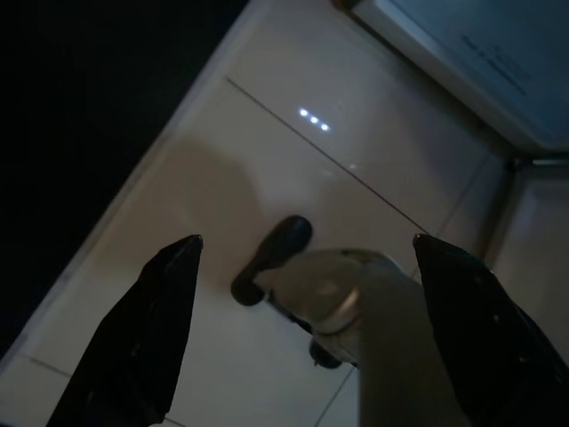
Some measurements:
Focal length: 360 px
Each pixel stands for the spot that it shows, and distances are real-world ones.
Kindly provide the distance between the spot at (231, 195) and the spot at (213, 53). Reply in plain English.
About 23.7 cm.
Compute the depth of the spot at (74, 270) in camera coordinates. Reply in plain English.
The spot at (74, 270) sits about 58.9 cm away.
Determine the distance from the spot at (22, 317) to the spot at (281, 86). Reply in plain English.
approx 56.8 cm
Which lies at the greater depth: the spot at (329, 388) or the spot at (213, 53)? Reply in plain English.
My answer is the spot at (329, 388).
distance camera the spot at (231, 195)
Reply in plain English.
It's 63.4 cm away.
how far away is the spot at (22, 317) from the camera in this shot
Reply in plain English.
Depth: 57.7 cm.
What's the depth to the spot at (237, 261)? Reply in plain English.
Looks like 64.8 cm.
